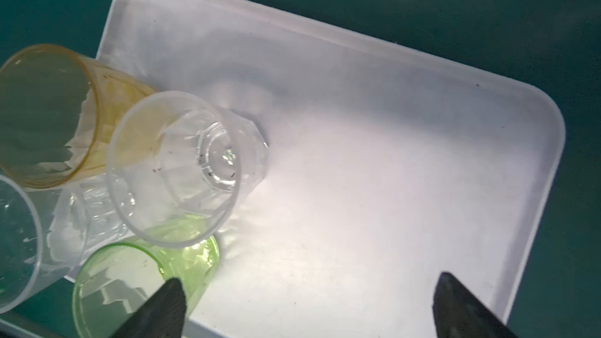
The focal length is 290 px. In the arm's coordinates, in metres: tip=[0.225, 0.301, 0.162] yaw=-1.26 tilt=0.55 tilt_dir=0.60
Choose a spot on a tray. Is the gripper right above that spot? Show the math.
Tray: at (416, 146)
Where the gripper would land: (329, 202)
Offset right in the image ~ 0.069 m
Offset up in the image ~ 0.044 m
Image right, in the arm's axes = (cos(yaw), sin(yaw)) = (cos(-1.26), sin(-1.26)) = (0.306, -0.952)
Image up, in the arm's axes = (-sin(yaw), cos(yaw)) = (0.952, 0.306)
Move = offset right * image right + offset up * image up = 0.069 * (0.306, -0.952) + 0.044 * (0.952, 0.306) = (0.063, -0.052) m
Target = tip + move = (0.225, 0.301) + (0.063, -0.052) = (0.288, 0.249) m
Distance to move = sqrt(0.063**2 + (-0.052)**2) = 0.082 m
Lined up (within 0.02 m)? 0.082 >= 0.02, so no
